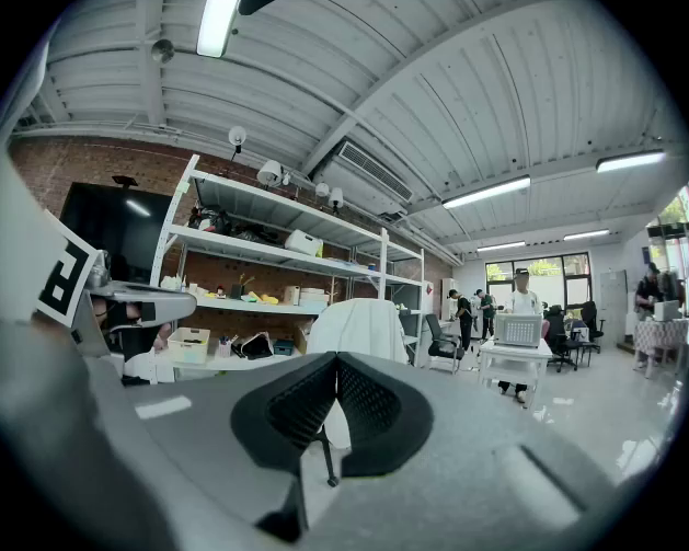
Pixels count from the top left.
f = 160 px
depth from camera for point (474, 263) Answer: 4.77 m
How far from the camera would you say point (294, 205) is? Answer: 1.23 m
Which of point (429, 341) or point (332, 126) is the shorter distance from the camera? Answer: point (332, 126)
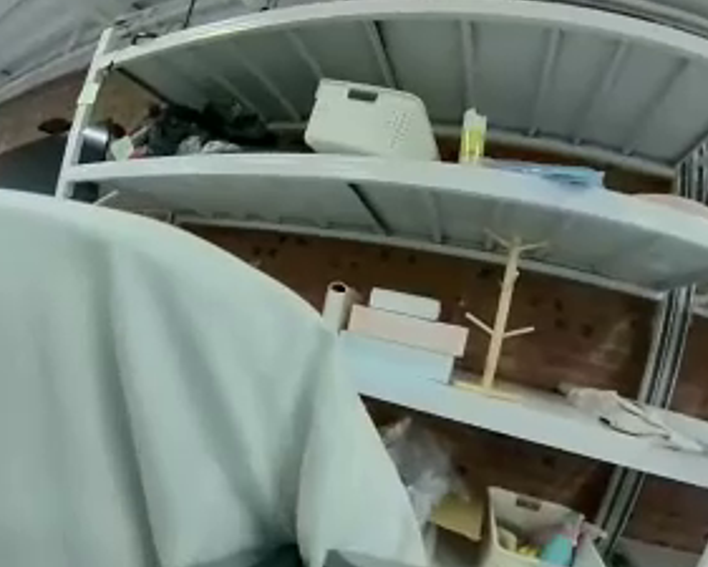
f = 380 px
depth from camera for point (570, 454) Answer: 1.12 m
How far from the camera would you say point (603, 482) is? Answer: 1.07 m
